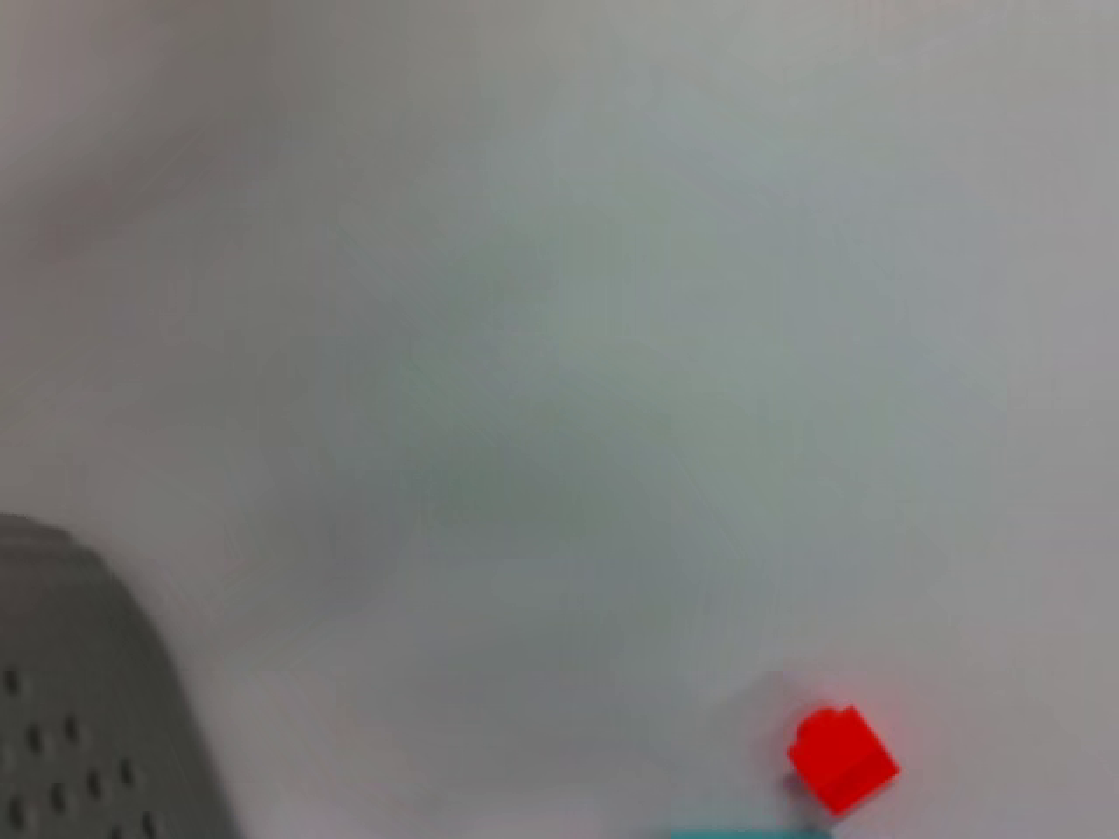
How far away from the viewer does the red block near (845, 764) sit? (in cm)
~19.6cm
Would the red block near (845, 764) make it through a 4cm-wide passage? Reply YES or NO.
YES
